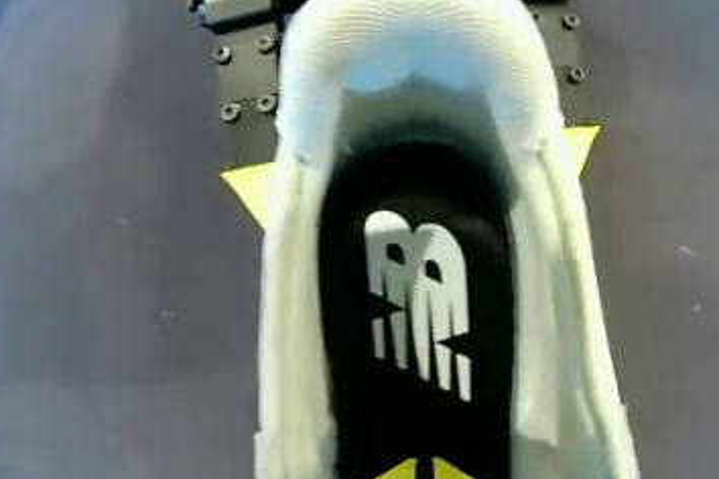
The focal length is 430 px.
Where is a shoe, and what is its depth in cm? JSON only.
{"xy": [431, 323], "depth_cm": 13.0}
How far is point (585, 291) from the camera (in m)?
0.084
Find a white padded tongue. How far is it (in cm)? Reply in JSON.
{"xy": [386, 29], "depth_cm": 5.4}
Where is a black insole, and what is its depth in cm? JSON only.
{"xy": [413, 246], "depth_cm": 12.8}
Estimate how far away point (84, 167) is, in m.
0.164
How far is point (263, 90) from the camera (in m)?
0.111
